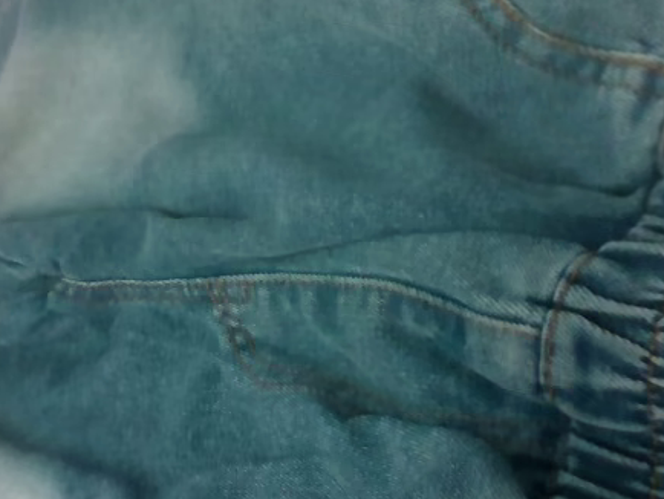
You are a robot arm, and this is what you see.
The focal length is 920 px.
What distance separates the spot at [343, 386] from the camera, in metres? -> 0.282 m
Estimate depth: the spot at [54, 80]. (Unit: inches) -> 17.4 in
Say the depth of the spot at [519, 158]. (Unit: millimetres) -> 262 mm
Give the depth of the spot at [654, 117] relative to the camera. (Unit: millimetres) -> 240 mm
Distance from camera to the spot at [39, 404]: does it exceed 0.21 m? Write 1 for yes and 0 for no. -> 1
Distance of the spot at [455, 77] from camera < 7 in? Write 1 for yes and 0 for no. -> 0
